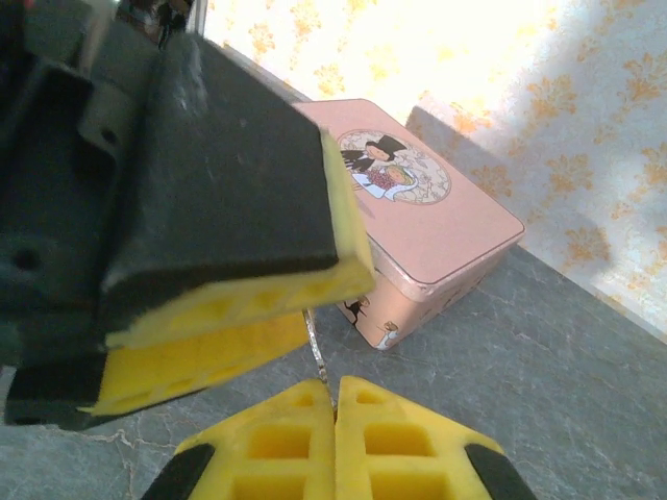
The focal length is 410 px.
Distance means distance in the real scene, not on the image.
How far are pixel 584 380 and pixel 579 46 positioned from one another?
350mm

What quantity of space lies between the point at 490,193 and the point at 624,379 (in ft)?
0.879

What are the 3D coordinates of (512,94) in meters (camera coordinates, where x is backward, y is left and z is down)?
(-0.492, -0.212, -0.185)

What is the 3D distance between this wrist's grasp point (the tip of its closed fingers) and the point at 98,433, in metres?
0.212

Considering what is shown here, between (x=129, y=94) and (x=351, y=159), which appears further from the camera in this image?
(x=351, y=159)

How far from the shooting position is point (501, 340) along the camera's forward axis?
39.5 centimetres

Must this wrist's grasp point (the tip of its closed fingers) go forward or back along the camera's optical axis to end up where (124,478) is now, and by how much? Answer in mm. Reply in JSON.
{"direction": "forward", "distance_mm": 130}

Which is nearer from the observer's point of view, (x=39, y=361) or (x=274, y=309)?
(x=39, y=361)

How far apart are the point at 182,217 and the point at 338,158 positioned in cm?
4.1

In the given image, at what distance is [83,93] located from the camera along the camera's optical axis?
67 millimetres

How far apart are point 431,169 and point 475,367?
0.634 feet

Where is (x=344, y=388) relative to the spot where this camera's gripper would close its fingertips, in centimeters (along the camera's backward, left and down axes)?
(0.8, -0.1, -0.5)

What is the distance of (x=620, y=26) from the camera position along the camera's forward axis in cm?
41.2

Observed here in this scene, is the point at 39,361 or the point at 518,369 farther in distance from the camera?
the point at 518,369

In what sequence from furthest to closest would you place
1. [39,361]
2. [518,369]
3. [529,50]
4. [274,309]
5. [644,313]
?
[644,313], [529,50], [518,369], [274,309], [39,361]

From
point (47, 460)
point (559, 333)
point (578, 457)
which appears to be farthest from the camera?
point (559, 333)

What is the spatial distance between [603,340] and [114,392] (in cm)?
50.1

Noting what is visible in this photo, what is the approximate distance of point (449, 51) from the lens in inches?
20.13

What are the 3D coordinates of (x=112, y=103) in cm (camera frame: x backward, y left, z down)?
(-6.7, 3.7, -2.4)

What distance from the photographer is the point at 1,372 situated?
0.776ft

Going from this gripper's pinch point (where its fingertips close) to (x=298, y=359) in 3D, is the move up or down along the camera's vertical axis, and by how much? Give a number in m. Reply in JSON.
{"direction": "down", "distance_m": 0.051}

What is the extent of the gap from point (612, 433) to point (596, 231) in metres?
0.248

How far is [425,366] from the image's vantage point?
1.127 feet

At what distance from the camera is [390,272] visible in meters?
0.294

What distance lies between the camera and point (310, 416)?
2.89 inches

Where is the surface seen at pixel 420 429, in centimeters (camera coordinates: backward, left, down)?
(-7.0, -1.4, 3.2)

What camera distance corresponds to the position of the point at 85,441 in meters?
0.230
